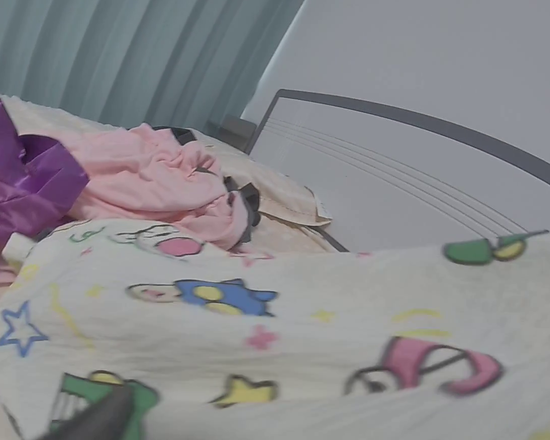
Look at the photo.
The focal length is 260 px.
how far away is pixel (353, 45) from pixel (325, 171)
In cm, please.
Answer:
57.3 cm
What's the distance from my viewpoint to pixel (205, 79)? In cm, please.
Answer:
133.9 cm
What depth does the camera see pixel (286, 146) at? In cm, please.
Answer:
105.3 cm
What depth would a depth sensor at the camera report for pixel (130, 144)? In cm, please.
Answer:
30.2 cm
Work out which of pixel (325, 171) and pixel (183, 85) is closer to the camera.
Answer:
Pixel (325, 171)
